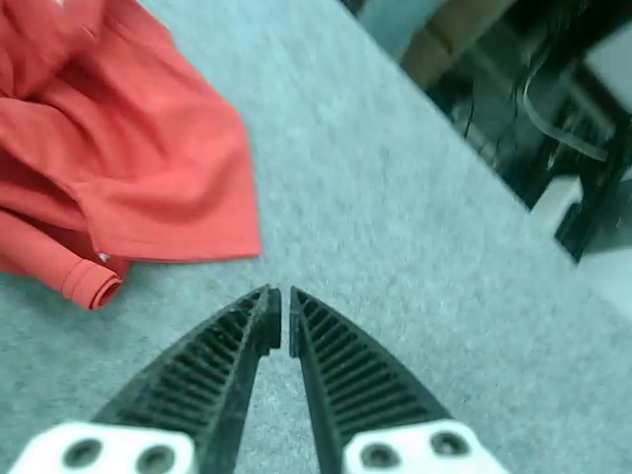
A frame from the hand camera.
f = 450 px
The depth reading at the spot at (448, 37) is 42.6 inches.
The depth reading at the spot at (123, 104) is 12.0 inches.
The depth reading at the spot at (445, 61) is 45.2 inches.
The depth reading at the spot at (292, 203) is 13.1 inches.
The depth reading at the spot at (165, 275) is 11.5 inches.
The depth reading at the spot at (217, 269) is 12.0 inches.
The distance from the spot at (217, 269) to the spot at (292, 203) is 2.9 inches.
